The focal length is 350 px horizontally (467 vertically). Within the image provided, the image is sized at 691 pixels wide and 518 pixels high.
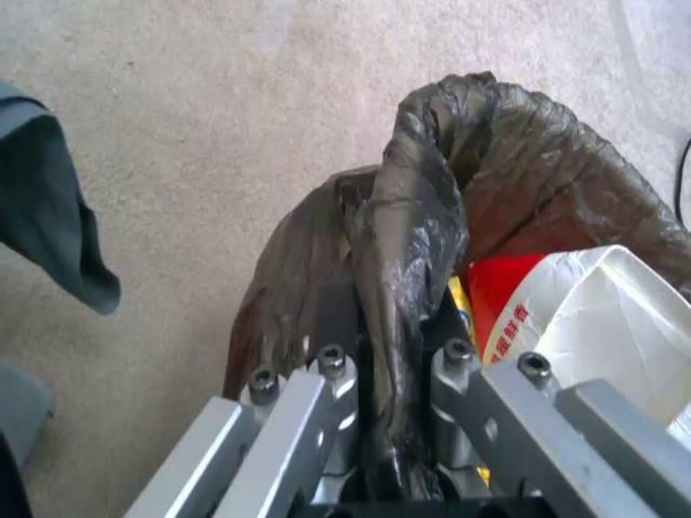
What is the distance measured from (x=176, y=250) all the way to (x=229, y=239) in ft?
0.191

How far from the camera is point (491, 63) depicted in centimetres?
64.9

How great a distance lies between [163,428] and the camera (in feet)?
1.170

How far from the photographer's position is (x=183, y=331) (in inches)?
15.07

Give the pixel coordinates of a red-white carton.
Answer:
(576, 302)

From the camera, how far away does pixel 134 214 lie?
1.291 ft

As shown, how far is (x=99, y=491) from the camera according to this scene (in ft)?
1.077

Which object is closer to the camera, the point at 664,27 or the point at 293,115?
the point at 293,115

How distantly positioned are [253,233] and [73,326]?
19.9 cm

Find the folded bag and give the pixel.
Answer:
[504, 165]

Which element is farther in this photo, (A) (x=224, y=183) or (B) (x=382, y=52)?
(B) (x=382, y=52)

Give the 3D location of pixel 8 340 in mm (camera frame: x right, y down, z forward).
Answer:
(-336, 59, 344)

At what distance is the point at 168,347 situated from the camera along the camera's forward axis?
14.79 inches

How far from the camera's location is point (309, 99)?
505mm

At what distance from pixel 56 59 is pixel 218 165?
0.215m

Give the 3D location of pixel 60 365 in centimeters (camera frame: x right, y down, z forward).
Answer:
(-28.6, 7.8, 34.7)

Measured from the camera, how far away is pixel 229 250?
414mm

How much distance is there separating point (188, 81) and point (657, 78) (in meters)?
0.988

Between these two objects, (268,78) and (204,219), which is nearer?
(204,219)
